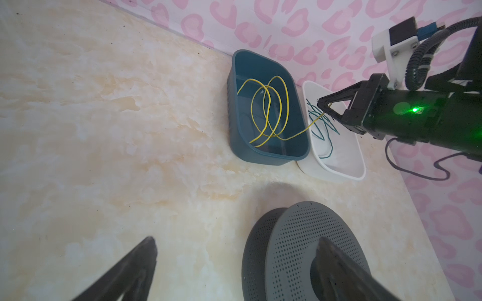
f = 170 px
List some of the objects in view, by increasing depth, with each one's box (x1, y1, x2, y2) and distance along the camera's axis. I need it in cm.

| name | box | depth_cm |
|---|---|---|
| gray perforated round plate | [265, 202, 370, 301] | 23.4 |
| gray perforated round plate | [242, 208, 287, 301] | 25.1 |
| blue plastic bin | [227, 50, 310, 165] | 40.2 |
| white plastic bin | [297, 81, 366, 183] | 43.0 |

